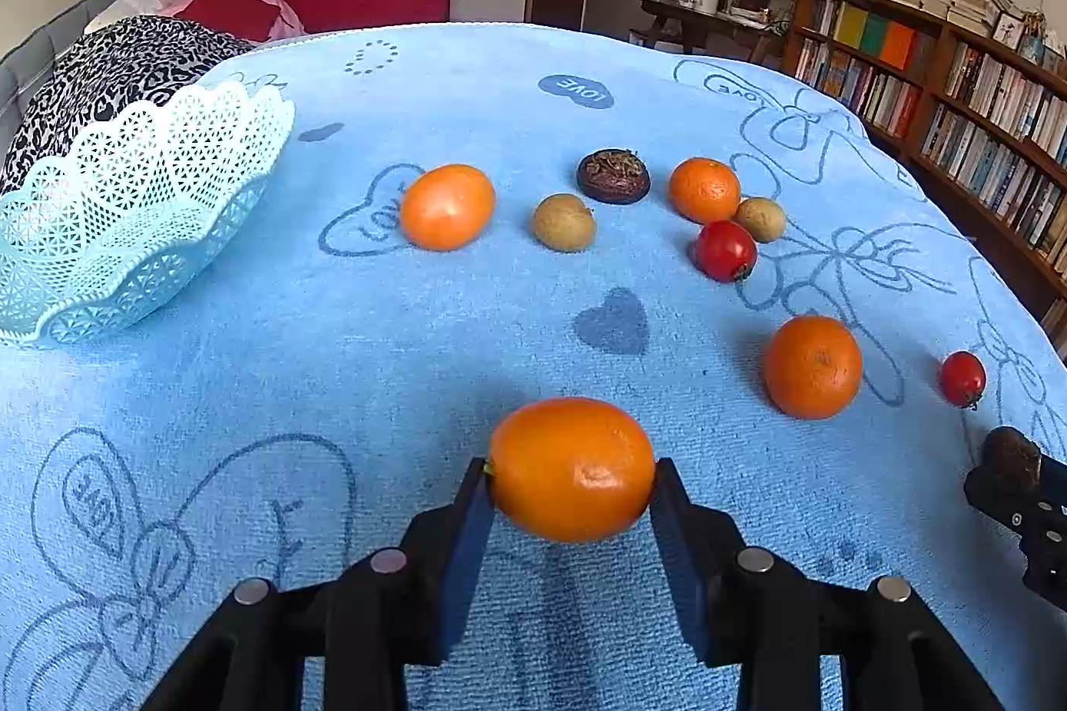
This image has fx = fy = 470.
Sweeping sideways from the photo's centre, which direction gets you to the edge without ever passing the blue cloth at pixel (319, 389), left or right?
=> right
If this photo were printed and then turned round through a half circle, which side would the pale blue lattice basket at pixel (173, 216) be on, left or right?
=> right
